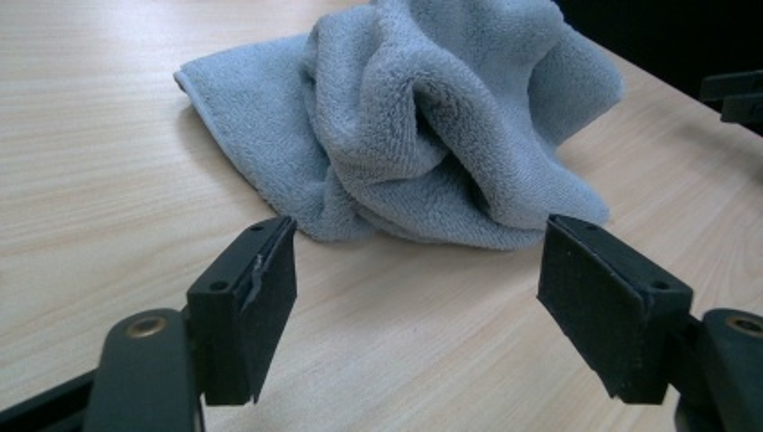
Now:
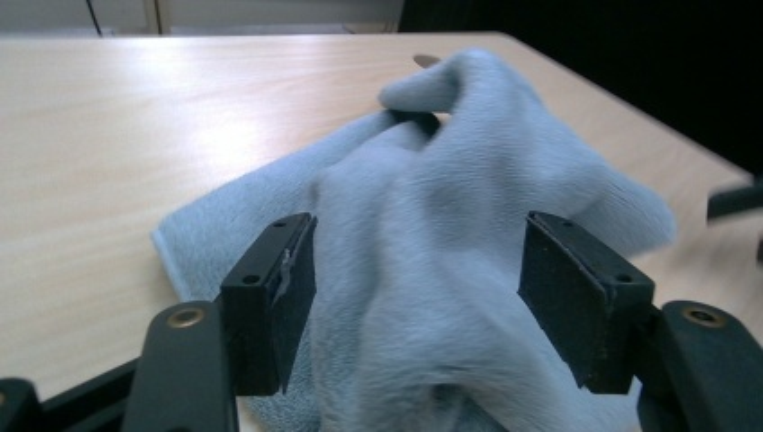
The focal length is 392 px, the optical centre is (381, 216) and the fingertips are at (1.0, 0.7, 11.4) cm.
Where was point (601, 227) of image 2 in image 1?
[561, 82]
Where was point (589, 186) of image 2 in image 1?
[545, 26]
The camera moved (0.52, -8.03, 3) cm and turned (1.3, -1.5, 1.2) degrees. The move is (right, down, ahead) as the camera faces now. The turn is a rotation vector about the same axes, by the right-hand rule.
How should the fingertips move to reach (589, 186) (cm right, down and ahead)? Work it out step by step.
In image 1: (545, 26)
Lens distortion: small
Corrected for the turn = (545, 26) rotated by (-1.3, 1.5, -1.2) degrees = (551, 31)
Disparity in y = 31 - 186 = -155 px
Pixels from centre = 31 - 216 = -185 px
Depth = (focal length * move down - pixels from centre * move ahead) / disparity = (392 * (-8.03) - (-185) * 3) / (-155) = (-3147.76 - (-555)) / (-155) = -2592.76 / (-155) = 16.7 cm
Right of the camera = (x - centre x) * depth / focal length = (589 - 381) * 16.7 / 392 = 8.9 cm
Down from the camera = (y - centre y) * depth / focal length = (186 - 216) * 16.7 / 392 = -1.3 cm
Offset = (right, down, depth) - fingertips = (8.9, -1.3, 16.7) - (1.0, 0.7, 11.4) = (7.9, -2.0, 5.3) cm
Would the fingertips close on that exact spot? no
